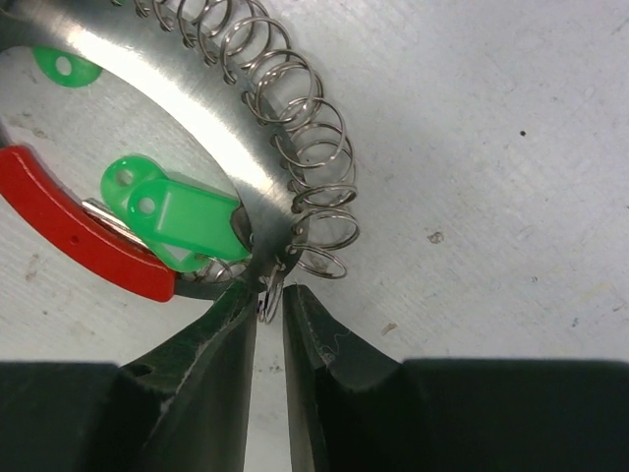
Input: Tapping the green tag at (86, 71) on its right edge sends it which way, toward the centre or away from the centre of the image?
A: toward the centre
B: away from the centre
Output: B
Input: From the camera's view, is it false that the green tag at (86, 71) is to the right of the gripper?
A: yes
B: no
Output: A
